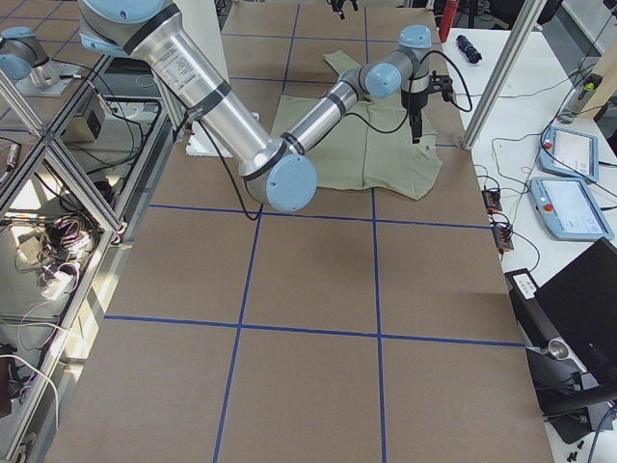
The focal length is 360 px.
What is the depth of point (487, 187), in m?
1.434
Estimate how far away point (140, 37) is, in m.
0.550
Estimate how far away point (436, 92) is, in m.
0.949
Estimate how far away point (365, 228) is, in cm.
122.0
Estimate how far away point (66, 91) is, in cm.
169.0
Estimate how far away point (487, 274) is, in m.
1.118
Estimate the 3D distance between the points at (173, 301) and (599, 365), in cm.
114.7
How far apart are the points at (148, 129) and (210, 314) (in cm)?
197.6
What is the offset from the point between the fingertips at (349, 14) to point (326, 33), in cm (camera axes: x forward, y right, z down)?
31.4, -9.2, -8.5
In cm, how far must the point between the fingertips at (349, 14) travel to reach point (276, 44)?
43.2
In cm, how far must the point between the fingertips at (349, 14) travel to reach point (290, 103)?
51.4
